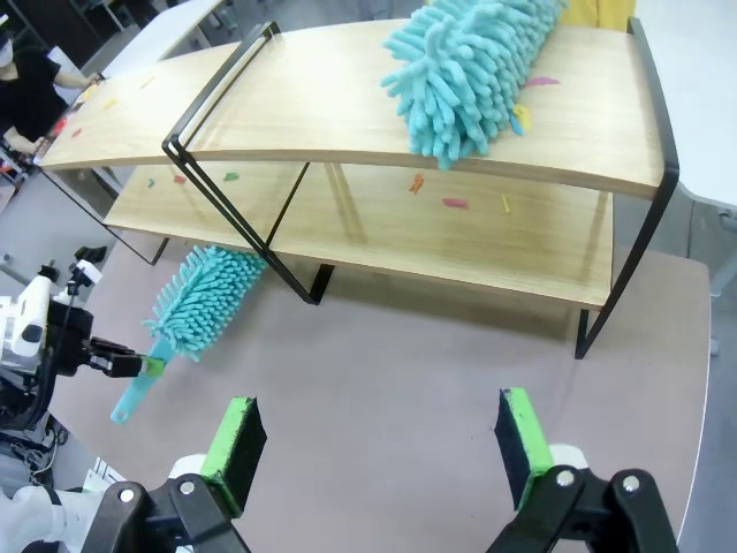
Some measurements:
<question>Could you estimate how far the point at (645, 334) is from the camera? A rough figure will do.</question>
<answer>It's about 48cm away.</answer>
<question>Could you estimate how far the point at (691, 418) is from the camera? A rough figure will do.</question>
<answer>It's about 41cm away.</answer>
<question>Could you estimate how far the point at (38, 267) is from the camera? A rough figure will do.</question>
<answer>It's about 226cm away.</answer>
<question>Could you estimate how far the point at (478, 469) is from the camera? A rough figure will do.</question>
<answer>It's about 47cm away.</answer>
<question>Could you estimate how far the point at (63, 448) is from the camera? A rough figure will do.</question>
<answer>It's about 159cm away.</answer>
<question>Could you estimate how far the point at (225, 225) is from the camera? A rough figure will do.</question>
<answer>It's about 56cm away.</answer>
